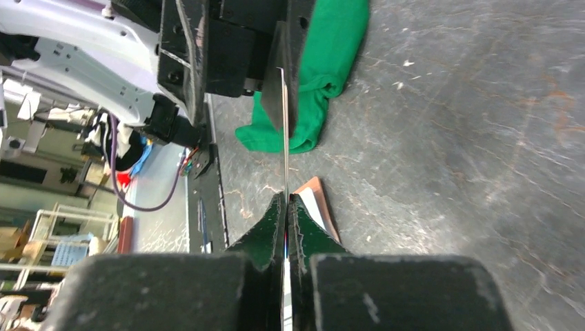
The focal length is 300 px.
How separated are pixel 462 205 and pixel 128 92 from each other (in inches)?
20.59

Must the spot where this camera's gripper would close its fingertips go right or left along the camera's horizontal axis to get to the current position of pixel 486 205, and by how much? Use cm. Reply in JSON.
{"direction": "right", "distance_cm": 14.6}

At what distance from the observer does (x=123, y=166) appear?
0.987 m

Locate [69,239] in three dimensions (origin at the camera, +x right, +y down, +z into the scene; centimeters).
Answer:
(-242.4, 79.9, 323.0)

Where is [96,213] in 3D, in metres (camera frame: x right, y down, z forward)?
(-2.907, 0.702, 4.432)

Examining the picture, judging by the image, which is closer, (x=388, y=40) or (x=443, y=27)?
(x=443, y=27)

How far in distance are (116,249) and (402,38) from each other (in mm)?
909

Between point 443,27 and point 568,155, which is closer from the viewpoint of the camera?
point 568,155

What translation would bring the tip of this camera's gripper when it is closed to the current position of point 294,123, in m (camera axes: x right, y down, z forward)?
(0.003, -0.041, 0.020)

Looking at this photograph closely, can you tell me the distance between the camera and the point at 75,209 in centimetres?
438.3

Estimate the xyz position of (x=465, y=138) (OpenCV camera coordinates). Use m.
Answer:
(0.143, -0.023, 0.243)

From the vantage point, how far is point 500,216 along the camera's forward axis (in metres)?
0.209

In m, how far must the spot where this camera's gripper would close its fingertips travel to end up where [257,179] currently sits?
0.310

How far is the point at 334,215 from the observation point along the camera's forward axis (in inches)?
12.73

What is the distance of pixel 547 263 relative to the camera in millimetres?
184

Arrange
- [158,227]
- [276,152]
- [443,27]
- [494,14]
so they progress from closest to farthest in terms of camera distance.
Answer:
1. [494,14]
2. [443,27]
3. [276,152]
4. [158,227]

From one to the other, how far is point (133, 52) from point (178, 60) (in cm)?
16.9

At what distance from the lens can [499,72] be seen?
9.38 inches

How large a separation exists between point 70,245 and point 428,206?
387.0 cm

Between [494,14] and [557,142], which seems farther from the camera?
[494,14]

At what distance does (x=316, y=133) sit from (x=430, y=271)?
339mm

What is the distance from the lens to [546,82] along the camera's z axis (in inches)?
8.37

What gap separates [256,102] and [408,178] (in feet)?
1.068

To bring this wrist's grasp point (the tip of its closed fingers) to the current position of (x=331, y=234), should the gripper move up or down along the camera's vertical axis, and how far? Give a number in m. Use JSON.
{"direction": "down", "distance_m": 0.054}

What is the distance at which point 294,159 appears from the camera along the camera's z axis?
0.402 meters

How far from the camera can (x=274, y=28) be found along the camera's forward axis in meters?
0.213

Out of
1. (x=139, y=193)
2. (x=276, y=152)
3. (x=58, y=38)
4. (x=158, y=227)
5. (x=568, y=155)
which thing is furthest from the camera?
(x=139, y=193)
